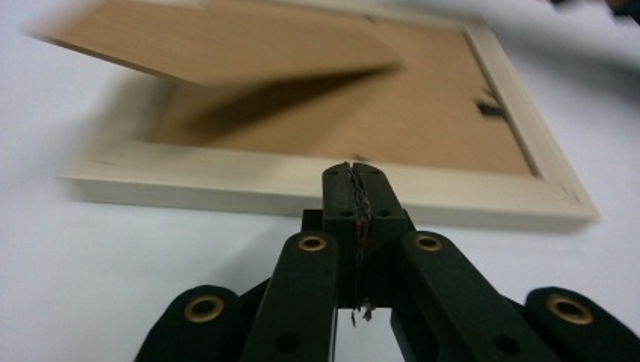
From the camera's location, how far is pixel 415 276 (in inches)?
2.56

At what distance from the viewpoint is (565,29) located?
34.0cm

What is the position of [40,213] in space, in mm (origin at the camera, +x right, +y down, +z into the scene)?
(-124, 14, 144)

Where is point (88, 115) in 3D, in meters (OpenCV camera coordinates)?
(-0.129, -0.037, 0.180)

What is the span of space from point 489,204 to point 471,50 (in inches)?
6.83

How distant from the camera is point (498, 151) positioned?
0.210 metres

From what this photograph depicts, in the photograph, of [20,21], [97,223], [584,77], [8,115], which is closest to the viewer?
[97,223]

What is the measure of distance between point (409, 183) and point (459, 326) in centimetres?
12.5

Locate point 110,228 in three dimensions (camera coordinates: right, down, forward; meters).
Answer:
(-0.093, 0.021, 0.144)

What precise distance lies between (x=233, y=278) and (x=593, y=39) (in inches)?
16.47

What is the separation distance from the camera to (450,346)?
2.02 inches

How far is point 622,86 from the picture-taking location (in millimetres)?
287

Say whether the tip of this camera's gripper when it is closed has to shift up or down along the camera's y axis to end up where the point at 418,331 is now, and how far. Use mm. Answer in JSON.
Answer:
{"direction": "down", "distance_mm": 29}

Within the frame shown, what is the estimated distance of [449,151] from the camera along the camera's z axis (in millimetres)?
202

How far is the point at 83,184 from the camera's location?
144 mm

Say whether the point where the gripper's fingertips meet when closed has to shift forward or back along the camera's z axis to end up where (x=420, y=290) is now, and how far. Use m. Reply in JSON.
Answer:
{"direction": "back", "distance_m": 0.049}

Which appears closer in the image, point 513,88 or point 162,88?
point 162,88

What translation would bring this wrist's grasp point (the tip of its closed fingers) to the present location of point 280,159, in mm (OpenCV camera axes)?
(-30, -13, 56)

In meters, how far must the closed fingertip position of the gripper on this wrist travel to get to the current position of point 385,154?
0.086

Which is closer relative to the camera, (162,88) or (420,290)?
(420,290)

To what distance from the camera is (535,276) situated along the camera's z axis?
16.4 centimetres

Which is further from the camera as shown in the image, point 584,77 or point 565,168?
point 584,77

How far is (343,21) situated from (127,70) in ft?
0.546

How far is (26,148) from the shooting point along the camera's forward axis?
162mm

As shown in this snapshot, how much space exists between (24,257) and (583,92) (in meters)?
0.381

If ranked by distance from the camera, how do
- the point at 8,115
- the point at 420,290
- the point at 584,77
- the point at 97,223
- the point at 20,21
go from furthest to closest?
the point at 584,77 → the point at 20,21 → the point at 8,115 → the point at 97,223 → the point at 420,290

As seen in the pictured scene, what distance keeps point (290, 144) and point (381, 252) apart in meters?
0.114
